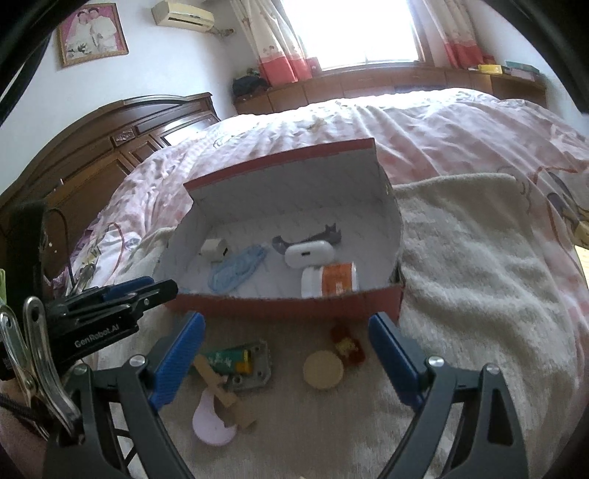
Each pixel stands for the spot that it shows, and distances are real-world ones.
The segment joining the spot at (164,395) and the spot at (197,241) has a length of thirty centimetres.
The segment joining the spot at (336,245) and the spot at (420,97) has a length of one hundred eighteen centimetres.
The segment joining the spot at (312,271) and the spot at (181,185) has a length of fifty-nine centimetres.
